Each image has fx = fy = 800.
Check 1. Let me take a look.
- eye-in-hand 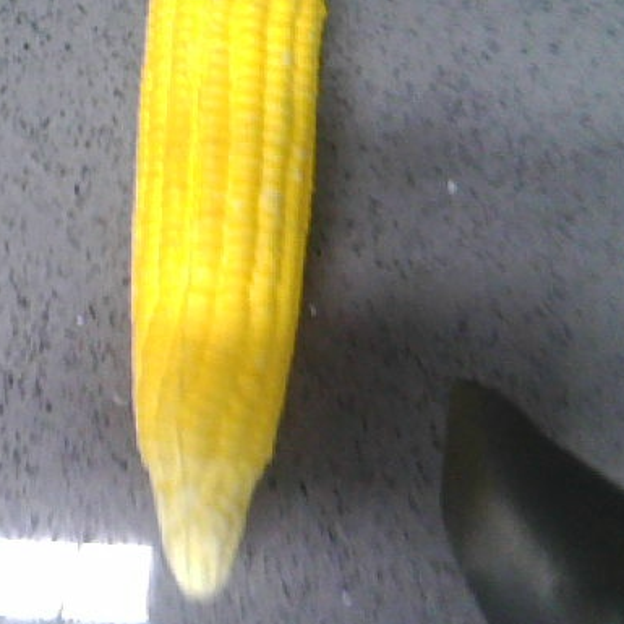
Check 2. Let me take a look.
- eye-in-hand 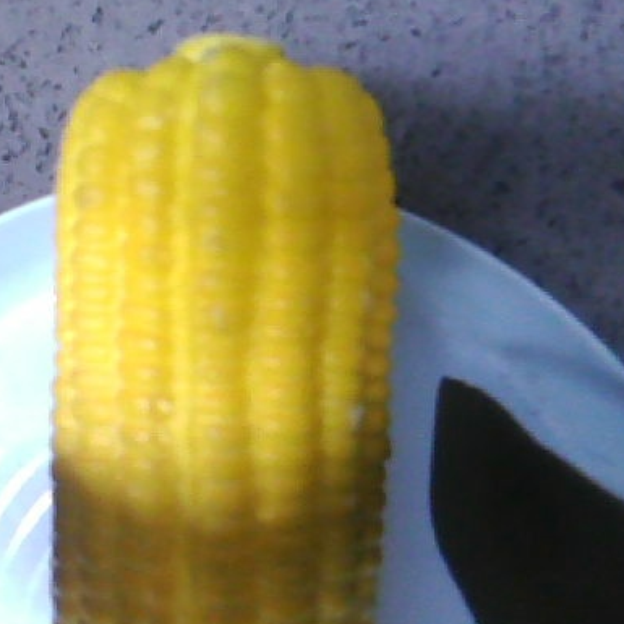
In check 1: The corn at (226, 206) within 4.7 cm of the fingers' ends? No
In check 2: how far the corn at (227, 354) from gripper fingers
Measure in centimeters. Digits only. 2.8
